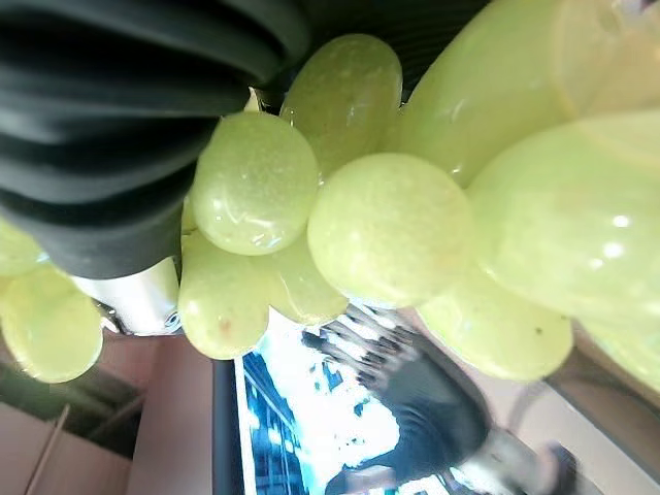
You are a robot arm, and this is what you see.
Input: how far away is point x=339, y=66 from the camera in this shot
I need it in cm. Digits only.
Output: 7.5
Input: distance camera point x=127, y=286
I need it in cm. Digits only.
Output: 7.0
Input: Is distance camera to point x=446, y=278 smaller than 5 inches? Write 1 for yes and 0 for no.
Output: 1
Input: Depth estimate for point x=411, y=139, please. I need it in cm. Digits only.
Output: 7.6
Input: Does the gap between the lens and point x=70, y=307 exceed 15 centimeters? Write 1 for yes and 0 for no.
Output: 0
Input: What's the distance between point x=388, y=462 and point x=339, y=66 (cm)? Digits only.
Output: 26.2
